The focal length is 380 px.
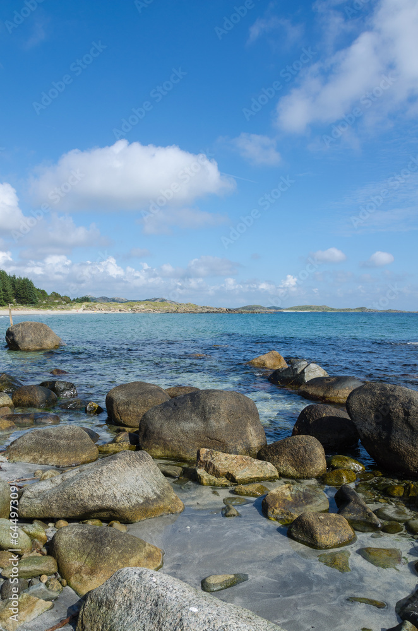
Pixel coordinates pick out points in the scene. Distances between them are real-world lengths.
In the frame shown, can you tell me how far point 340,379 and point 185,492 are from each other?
8555mm

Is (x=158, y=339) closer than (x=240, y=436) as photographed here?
No

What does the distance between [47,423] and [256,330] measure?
40019 mm

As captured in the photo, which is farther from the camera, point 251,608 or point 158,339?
point 158,339

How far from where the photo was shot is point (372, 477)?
677cm

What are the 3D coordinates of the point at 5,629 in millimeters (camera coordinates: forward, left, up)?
(3137, 1671, -2578)

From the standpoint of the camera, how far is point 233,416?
25.2 feet

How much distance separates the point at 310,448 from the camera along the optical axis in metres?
6.81

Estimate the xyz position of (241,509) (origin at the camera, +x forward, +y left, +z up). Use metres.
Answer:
(5.47, -0.47, -2.78)

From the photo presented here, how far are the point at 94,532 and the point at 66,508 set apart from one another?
1.02 meters

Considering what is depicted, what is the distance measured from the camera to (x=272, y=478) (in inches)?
257

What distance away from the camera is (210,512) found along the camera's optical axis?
5.38 metres

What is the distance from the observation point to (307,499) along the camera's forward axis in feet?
18.3

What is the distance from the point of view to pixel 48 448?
712 cm

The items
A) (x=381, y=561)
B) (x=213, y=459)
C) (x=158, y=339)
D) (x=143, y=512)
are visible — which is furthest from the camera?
(x=158, y=339)

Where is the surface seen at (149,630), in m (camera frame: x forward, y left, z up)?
(2.75, 0.43, -2.26)

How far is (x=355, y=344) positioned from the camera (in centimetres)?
3053

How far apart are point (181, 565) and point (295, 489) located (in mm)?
2296

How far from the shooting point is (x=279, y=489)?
222 inches

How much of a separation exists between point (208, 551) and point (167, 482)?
140cm

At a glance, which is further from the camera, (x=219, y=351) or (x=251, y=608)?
(x=219, y=351)

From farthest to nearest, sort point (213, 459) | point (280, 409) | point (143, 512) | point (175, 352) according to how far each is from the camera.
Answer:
point (175, 352) → point (280, 409) → point (213, 459) → point (143, 512)

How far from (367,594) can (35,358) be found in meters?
21.8
